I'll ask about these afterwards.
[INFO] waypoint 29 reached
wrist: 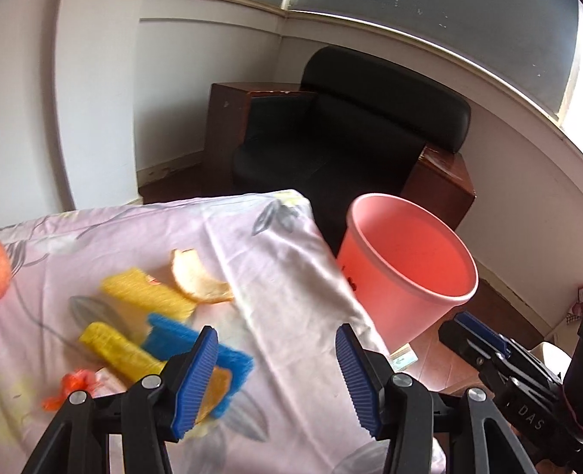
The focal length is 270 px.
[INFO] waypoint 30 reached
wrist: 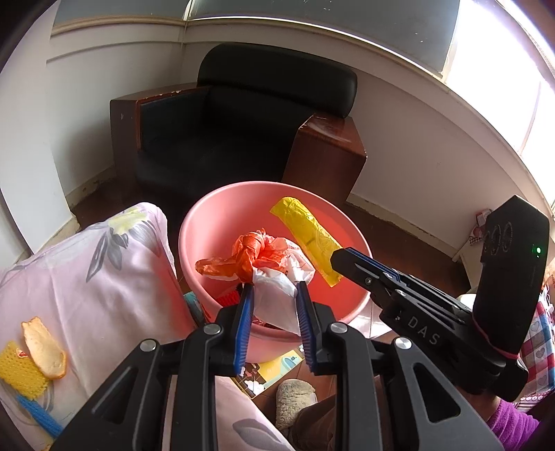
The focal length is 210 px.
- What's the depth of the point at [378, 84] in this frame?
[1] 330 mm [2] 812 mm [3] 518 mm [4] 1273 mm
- 2
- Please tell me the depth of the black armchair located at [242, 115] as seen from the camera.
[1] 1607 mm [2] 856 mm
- 2
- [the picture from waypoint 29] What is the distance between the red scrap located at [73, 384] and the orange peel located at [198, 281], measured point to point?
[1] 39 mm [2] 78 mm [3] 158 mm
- 3
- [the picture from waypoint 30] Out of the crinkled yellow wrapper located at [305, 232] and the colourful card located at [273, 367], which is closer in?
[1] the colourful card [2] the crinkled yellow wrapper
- 2
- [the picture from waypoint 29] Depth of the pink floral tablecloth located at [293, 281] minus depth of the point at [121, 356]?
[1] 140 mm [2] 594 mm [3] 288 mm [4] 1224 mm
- 1
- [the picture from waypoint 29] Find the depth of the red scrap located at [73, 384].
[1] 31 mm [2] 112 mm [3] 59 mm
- 2
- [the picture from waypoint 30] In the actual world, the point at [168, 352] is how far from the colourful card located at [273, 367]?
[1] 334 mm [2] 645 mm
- 1
